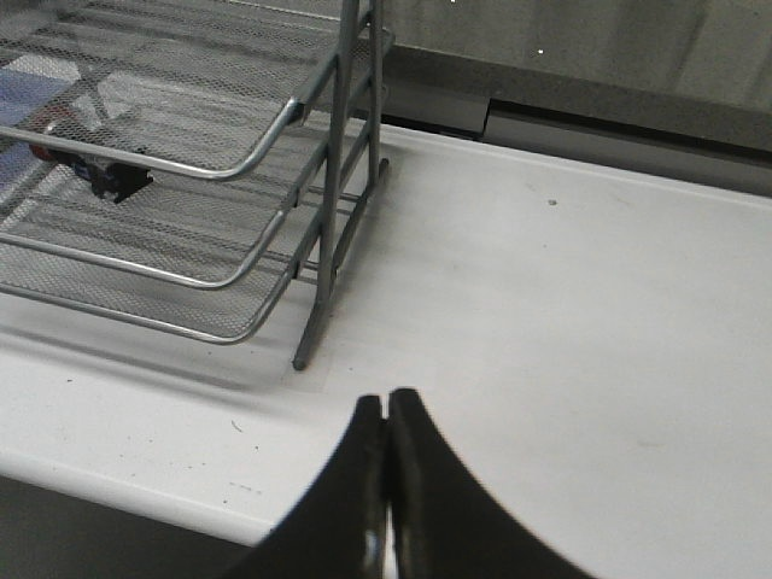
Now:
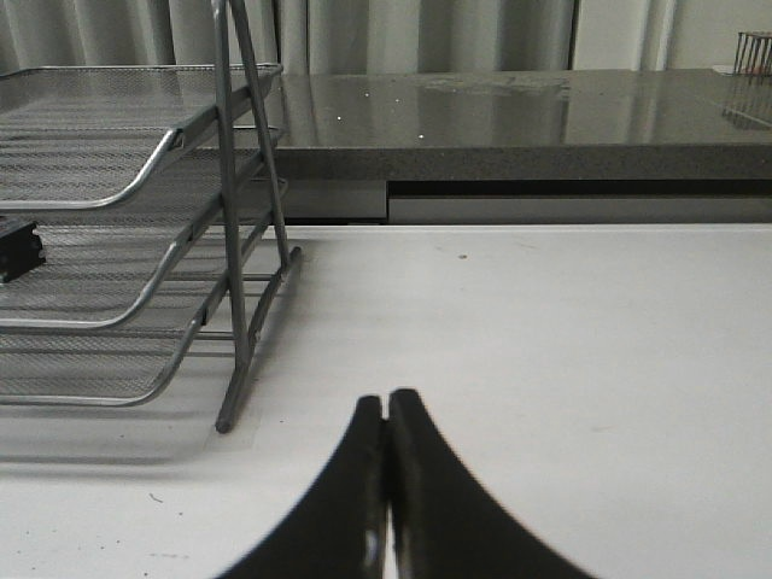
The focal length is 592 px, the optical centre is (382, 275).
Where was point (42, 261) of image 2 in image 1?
[149, 181]
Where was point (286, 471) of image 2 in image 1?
hidden
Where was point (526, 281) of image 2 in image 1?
[612, 248]
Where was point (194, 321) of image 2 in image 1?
[287, 274]
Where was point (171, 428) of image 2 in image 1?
[253, 354]
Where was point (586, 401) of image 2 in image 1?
[642, 409]
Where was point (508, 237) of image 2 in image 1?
[605, 184]
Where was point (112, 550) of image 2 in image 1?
[199, 471]
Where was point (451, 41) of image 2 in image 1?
out of view
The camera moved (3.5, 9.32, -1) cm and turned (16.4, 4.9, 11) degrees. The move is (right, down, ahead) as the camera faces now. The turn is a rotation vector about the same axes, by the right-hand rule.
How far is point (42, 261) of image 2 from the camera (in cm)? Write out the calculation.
Match in image 1: (149, 181)
Lens distortion: small
Without the rotation = (149, 181) rotated by (-16.4, -4.9, -11) degrees = (89, 404)
Shift in y = 404 - 261 = 143 px
Pixels from centre = 404 - 275 = 129 px
Depth = (focal length * move down - pixels from centre * move ahead) / shift = (592 * 9.32 - 129 * (-1)) / 143 = (5517.44 - (-129)) / 143 = 5646.44 / 143 = 39.5 cm
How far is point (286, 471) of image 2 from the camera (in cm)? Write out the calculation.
Match in image 1: hidden, so can't triangulate
Depth ≈ 35.9 cm
